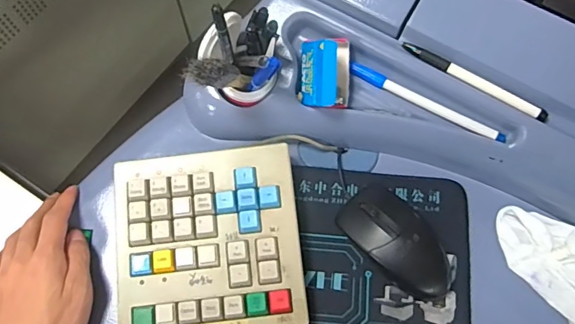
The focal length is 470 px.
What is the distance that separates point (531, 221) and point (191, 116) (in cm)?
33.1

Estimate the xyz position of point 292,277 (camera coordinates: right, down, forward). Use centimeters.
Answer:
(0.4, 9.7, 39.6)

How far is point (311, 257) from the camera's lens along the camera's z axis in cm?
42.4

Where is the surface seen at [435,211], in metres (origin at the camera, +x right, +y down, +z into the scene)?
(0.137, 0.045, 0.436)

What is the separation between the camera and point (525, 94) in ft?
1.306

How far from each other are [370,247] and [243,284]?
0.111 metres

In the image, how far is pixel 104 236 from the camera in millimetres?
442

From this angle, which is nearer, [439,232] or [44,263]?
[44,263]

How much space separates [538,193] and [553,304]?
9.8cm

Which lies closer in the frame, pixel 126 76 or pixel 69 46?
pixel 69 46

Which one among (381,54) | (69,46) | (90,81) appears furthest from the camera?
(90,81)

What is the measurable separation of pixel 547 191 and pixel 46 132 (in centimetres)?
90.5

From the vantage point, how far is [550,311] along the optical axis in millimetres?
406

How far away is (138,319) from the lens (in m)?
0.388

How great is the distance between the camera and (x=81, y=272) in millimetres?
399

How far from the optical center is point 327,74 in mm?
396

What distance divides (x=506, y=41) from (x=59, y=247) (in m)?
0.449

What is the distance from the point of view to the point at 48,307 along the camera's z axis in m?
0.375

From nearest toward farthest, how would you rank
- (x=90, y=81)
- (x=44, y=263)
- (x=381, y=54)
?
(x=44, y=263)
(x=381, y=54)
(x=90, y=81)

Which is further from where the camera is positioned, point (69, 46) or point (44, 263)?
point (69, 46)

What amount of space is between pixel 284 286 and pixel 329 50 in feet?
0.654

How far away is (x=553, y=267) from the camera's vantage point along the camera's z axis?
0.409 m

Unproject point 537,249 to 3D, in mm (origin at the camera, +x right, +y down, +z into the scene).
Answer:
(220, 77, 417)
